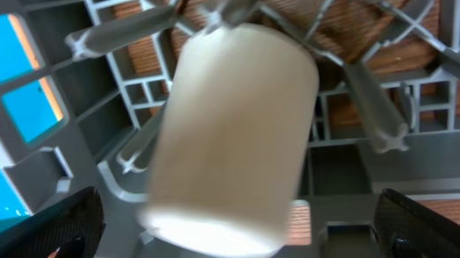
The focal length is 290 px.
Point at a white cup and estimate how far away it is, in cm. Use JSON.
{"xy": [233, 125], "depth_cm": 10.9}
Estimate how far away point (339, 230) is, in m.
0.13
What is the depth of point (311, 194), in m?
0.15
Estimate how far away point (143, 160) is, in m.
0.12
